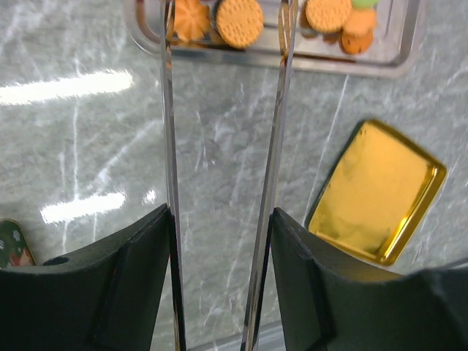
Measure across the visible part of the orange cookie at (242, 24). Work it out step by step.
True size ≈ 4.6 cm
Opposite edges: (216, 24), (262, 24)
Apparent size = 262 − 216 = 46 px
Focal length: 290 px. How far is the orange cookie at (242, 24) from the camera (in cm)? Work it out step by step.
Distance from the camera = focal length × true size / apparent size = 290 × 4.6 / 46 = 29.0 cm
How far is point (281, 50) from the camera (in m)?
0.320
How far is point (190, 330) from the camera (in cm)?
38.6
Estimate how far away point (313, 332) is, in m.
0.072
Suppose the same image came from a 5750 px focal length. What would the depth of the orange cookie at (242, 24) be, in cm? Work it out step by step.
Distance from the camera = focal length × true size / apparent size = 5750 × 4.6 / 46 = 575.0 cm
